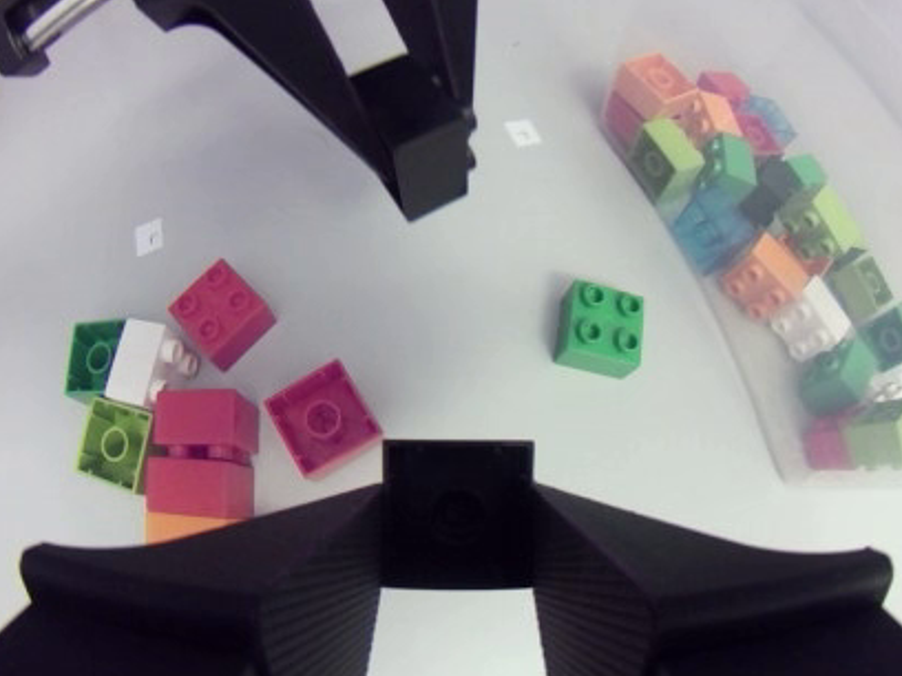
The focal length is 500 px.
To grasp the lime-green brick at (600,319), the gripper must open about 3.3 centimetres.
From the viewpoint of this photo, the square magenta brick at (319,414) is 17.3 centimetres away.
